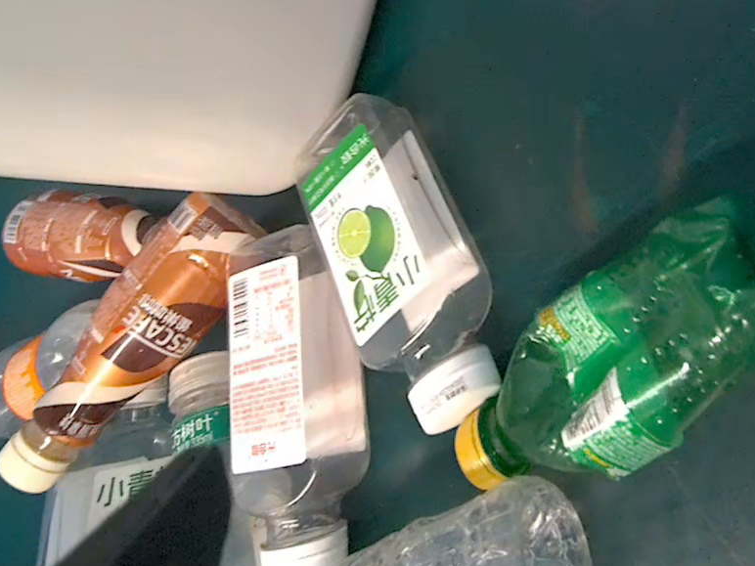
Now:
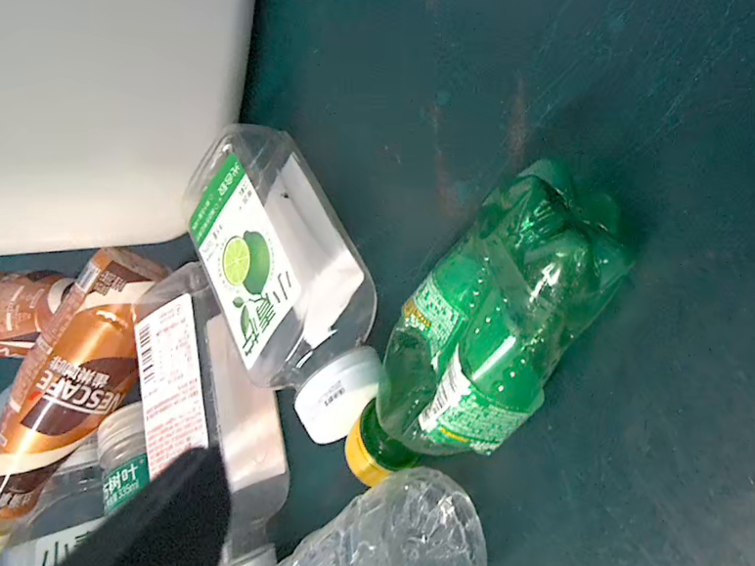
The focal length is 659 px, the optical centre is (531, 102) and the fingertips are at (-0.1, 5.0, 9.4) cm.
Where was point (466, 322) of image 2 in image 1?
[619, 346]
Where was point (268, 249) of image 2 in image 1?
[394, 229]
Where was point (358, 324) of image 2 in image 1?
[470, 318]
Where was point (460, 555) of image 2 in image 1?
out of view
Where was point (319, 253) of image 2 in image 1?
[444, 241]
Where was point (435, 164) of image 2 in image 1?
[573, 174]
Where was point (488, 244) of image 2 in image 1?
[668, 276]
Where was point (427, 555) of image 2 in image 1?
out of view
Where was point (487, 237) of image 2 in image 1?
[668, 268]
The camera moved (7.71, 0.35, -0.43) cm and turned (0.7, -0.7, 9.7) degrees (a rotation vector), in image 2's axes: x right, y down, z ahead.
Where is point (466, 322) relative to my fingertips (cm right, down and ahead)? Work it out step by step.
In image 1: (619, 346)
Lens distortion: small
With the camera's turn undone = (619, 346) rotated by (-0.7, 0.7, -9.7) degrees = (668, 337)
Parallax in x = 668 − 466 = 202 px
Pixels from centre = 668 − 531 = 137 px
Depth = (focal length × move right − pixels from centre × move ahead) / parallax = (659 × 7.71 − 137 × (-0.43)) / 202 = (5080.89 − (-58.91)) / 202 = 5139.8 / 202 = 25.4 cm
Right of the camera ≈ -2.5 cm
Down from the camera ≈ 7.9 cm
From the fingertips = (right, down, depth) − fingertips = (-2.5, 7.9, 25.4) − (-0.1, 5.0, 9.4) = (-2.4, 2.9, 16.0) cm
Between the fingers? no
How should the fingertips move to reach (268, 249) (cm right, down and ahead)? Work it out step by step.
In image 1: (394, 229)
Lens distortion: small
With the camera's turn undone = (394, 229) rotated by (-0.7, 0.7, -9.7) degrees = (426, 258)
Parallax in x = 426 − 268 = 158 px
Pixels from centre = 426 − 531 = -105 px
Depth = (focal length × move right − pixels from centre × move ahead) / parallax = (659 × 7.71 − (-105) × (-0.43)) / 158 = (5080.89 − 45.15) / 158 = 5035.74 / 158 = 31.9 cm
Right of the camera ≈ -12.7 cm
Down from the camera ≈ 6.7 cm
From the fingertips = (right, down, depth) − fingertips = (-12.7, 6.7, 31.9) − (-0.1, 5.0, 9.4) = (-12.6, 1.7, 22.5) cm
Between the fingers? no
